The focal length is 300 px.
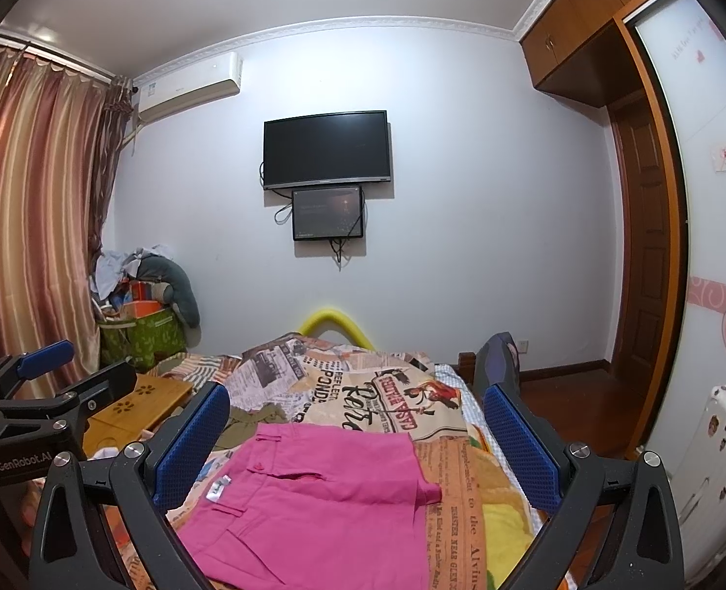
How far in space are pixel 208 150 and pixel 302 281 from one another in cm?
112.3

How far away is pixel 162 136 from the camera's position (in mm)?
1645

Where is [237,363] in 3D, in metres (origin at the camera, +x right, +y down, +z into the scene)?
(-0.540, 0.294, 1.197)

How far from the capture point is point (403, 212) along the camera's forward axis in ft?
5.567

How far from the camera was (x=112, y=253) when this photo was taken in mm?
1681

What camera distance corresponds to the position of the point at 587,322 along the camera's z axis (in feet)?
5.828

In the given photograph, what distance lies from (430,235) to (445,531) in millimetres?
1575

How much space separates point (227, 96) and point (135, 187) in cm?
97.7

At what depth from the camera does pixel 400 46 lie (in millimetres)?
1495

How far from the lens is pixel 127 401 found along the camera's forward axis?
28.98 inches

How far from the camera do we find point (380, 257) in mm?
1746

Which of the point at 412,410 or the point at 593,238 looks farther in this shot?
the point at 593,238

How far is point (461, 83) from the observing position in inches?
60.31

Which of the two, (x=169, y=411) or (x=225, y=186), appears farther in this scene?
(x=225, y=186)

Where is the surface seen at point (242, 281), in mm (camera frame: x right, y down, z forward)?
(-754, -90, 1791)

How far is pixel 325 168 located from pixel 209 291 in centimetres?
107.6

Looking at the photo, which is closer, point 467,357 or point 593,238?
point 467,357
